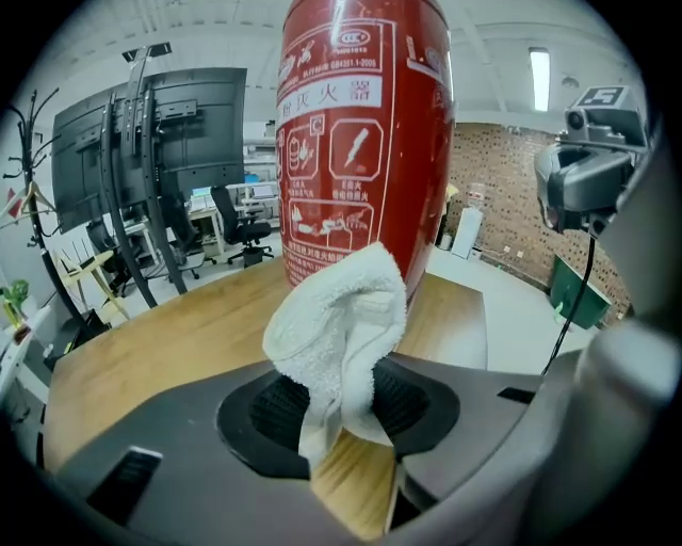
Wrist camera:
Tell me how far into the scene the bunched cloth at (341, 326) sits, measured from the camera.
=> 76 millimetres
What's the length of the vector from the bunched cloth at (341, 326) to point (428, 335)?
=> 269 millimetres
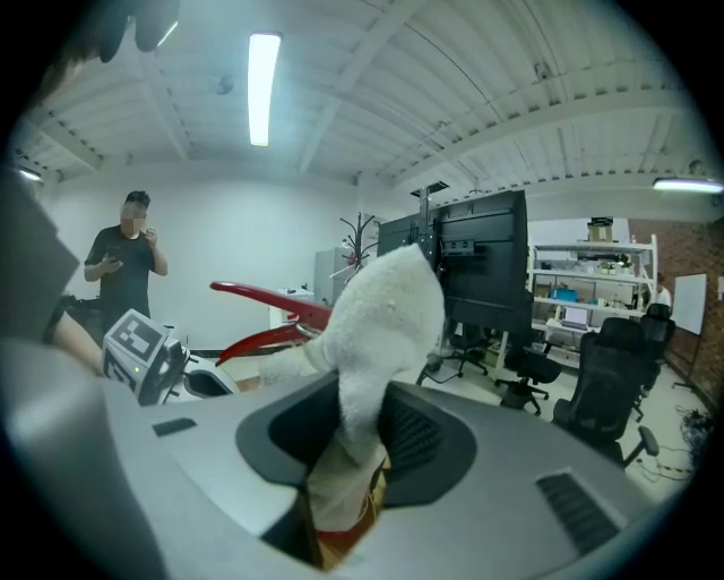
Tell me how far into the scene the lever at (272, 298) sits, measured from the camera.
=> 129 millimetres
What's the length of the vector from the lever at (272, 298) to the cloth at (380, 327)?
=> 94 millimetres
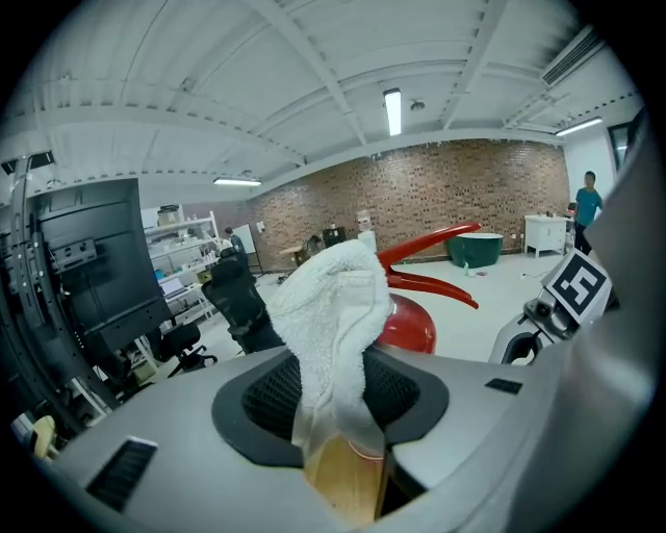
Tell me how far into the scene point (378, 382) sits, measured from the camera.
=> 74 millimetres
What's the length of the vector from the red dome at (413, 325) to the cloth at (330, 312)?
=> 84 millimetres
